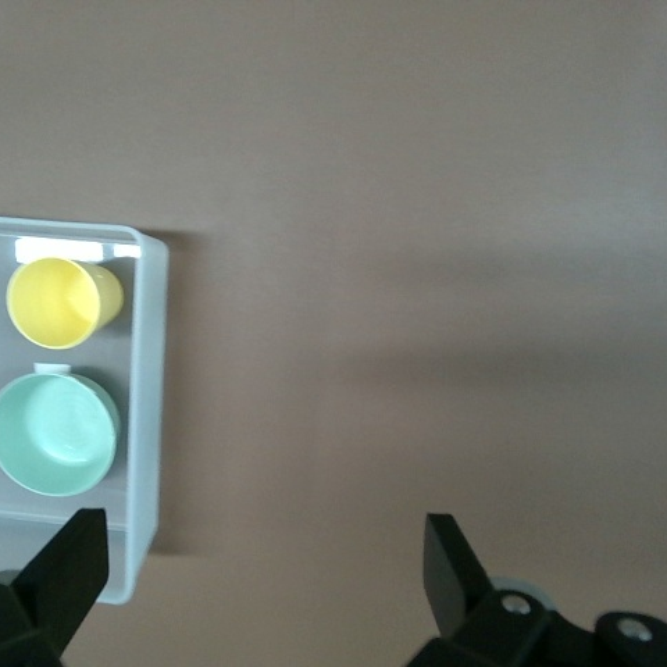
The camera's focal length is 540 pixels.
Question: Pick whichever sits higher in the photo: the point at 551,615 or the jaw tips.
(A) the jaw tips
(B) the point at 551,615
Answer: (A) the jaw tips

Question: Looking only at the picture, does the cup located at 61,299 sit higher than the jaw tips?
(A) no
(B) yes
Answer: (B) yes

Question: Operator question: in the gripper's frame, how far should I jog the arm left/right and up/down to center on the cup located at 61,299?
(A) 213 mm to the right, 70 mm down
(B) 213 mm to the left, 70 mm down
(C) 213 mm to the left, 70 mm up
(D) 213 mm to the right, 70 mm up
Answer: (C) 213 mm to the left, 70 mm up

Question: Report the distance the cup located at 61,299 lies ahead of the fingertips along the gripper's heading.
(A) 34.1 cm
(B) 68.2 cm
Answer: (A) 34.1 cm

